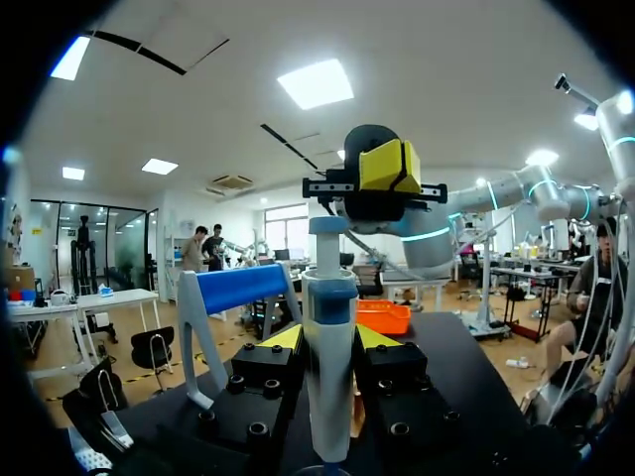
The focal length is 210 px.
> Of the two, the spot at pixel (x=351, y=119) and the spot at pixel (x=308, y=161), which one is farther back?
spot at pixel (x=308, y=161)
> Range to the spot at pixel (x=243, y=128)? In m, please. Just the number.
2.21
> Work out how far the spot at pixel (x=243, y=128) is from the spot at pixel (x=351, y=119). In m, please. Just the number.
1.37
> Depth reading at the spot at pixel (x=374, y=109)? In m, please. Just the number.
2.04
> How far does the camera sit from the spot at pixel (x=213, y=152)? In m, please. Just the number.
2.65
> What's the distance to the spot at pixel (x=166, y=189) from the camera position? In m, please. Just the number.
3.66
